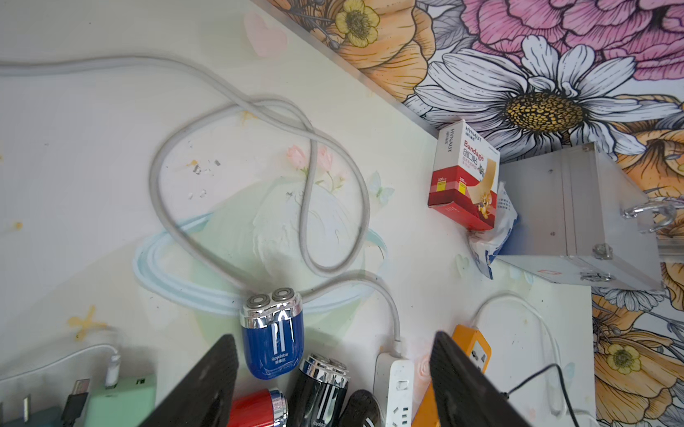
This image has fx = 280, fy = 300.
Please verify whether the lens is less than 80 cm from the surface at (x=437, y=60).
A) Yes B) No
A)
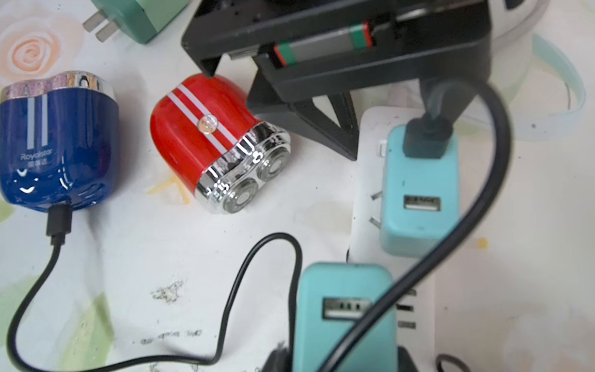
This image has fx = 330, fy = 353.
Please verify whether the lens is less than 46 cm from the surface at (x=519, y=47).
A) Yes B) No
A)
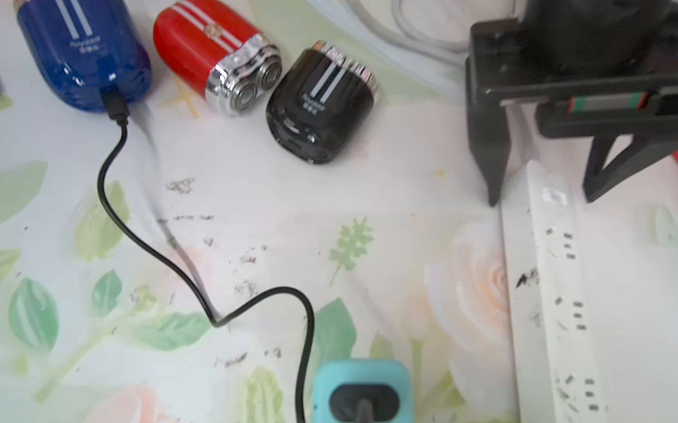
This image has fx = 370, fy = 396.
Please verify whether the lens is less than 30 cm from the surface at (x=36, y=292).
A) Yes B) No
A)
